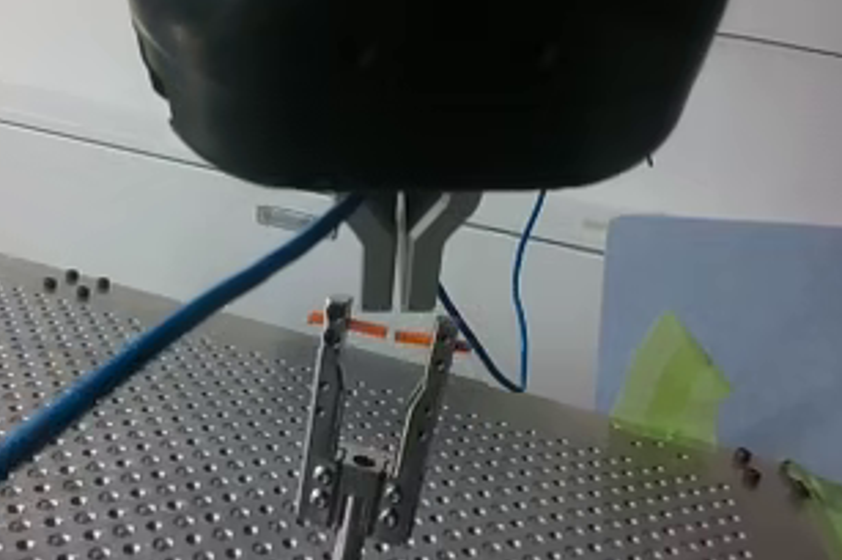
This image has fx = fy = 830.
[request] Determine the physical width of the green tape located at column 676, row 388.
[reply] My estimate is 6.9 centimeters.
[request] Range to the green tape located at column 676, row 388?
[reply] About 61.1 centimeters from the camera.
